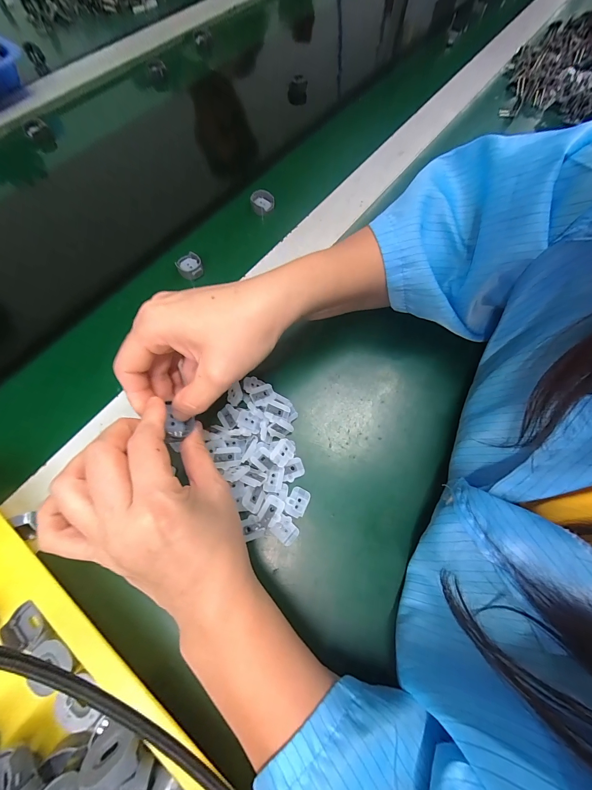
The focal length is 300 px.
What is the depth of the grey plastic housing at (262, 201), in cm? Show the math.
Edge pixels: (262, 189), (262, 216)
True size ≈ 3.4 cm
Size in pixels = 216 − 189 = 27 px
Depth = focal length × true size ÷ size in pixels = 300 × 3.4 ÷ 27 = 37.8 cm
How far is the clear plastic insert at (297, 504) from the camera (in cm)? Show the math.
Edge pixels: (304, 489), (290, 516)
True size ≈ 2.4 cm
Size in pixels = √((304 − 290)² + (516 − 489)²) = 30 px
Depth = focal length × true size ÷ size in pixels = 300 × 2.4 ÷ 30 = 24.0 cm
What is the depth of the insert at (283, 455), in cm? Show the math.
Edge pixels: (287, 438), (278, 467)
True size ≈ 2.4 cm
Size in pixels = √((287 − 278)² + (467 − 438)²) = 30 px
Depth = focal length × true size ÷ size in pixels = 300 × 2.4 ÷ 30 = 24.0 cm
